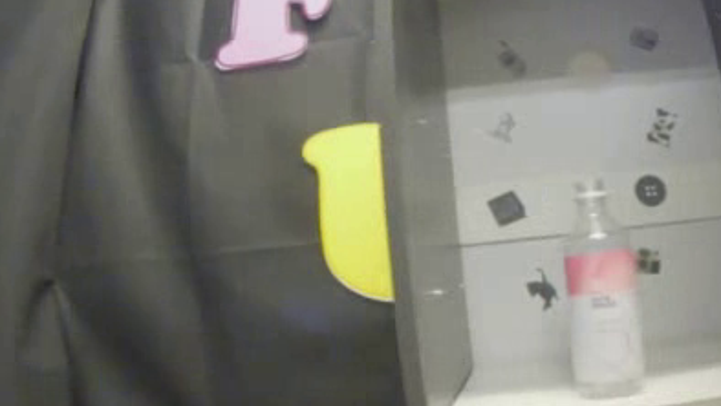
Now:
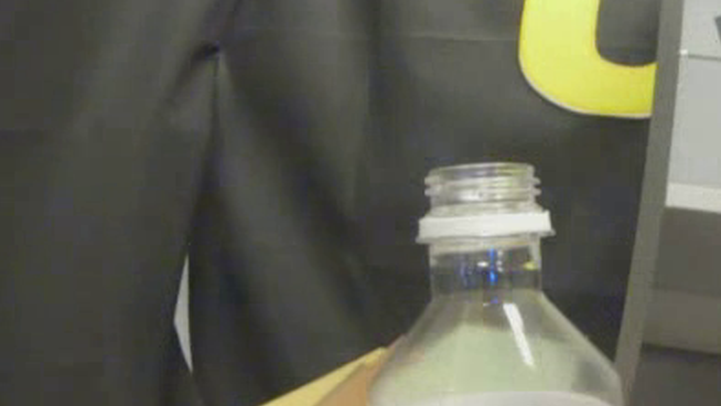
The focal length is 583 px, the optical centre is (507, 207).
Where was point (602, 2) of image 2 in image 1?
[385, 190]
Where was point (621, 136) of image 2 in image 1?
hidden
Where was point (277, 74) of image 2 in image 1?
[112, 294]
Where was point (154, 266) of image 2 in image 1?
out of view
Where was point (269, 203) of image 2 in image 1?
out of view
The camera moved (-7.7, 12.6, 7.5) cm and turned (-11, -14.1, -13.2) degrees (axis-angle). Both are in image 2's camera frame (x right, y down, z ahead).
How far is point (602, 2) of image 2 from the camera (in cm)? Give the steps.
Match in image 1: (385, 190)
Lens distortion: too large to triangulate
Depth ~ 85.5 cm
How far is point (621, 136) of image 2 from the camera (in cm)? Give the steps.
Match in image 1: hidden, so can't triangulate
Depth ~ 84.6 cm
